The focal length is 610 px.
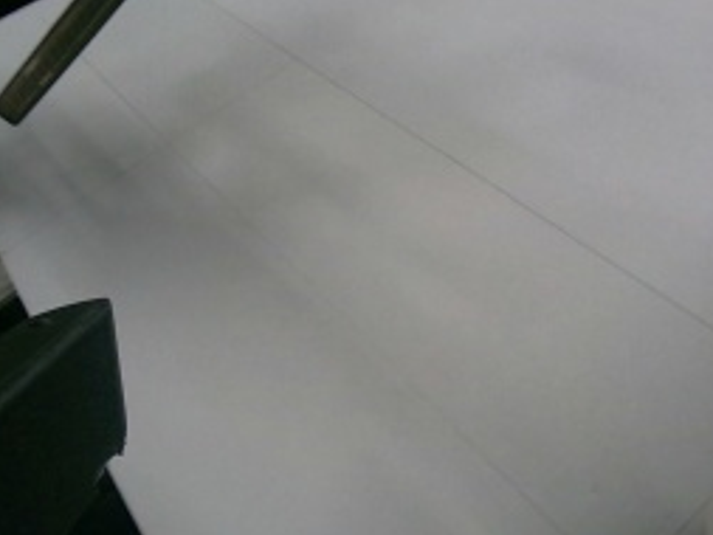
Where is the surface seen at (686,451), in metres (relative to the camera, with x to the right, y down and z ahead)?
(0.107, 0.060, 0.195)

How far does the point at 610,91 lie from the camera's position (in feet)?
0.984

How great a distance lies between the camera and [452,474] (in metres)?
0.208

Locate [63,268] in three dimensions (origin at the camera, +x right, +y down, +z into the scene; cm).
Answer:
(-14.8, 0.1, 31.1)

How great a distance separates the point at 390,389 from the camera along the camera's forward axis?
0.758ft

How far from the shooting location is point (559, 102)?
30.3 cm

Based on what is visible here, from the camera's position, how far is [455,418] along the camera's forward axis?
0.718 feet

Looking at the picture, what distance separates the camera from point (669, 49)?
1.010 ft

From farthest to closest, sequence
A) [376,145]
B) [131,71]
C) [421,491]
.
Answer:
[131,71] > [376,145] > [421,491]

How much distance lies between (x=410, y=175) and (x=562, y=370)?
0.396 feet

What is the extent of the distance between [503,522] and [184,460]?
0.120 meters

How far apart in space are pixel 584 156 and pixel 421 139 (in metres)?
0.078

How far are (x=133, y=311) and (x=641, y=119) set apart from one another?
9.90 inches

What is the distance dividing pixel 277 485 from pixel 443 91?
217 mm

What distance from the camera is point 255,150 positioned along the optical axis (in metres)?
0.333

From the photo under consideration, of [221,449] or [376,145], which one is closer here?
[221,449]

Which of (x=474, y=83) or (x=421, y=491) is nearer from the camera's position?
(x=421, y=491)

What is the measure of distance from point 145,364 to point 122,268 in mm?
61

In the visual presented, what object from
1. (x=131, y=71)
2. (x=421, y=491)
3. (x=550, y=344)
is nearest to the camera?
(x=421, y=491)

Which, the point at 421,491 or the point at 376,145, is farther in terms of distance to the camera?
the point at 376,145

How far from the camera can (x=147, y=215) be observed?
0.321 meters

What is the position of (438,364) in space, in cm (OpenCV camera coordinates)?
(3.1, 3.7, 23.3)

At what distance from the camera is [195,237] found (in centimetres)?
30.3
